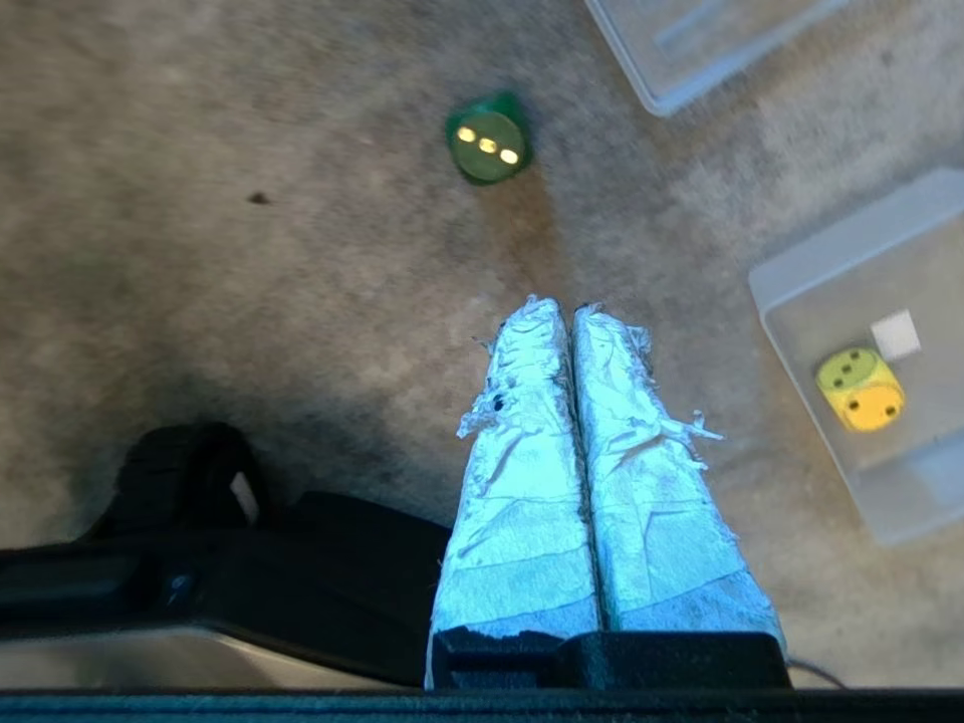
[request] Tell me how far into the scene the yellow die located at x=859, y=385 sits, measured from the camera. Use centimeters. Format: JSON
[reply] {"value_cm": 49.2}
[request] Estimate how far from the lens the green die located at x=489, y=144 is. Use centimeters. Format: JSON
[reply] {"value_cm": 41.2}
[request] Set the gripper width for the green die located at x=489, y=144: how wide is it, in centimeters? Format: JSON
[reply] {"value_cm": 4.9}
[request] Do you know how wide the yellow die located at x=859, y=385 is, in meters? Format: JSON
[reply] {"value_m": 0.051}
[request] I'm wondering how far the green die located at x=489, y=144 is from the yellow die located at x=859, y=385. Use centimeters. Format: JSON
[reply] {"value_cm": 33.1}
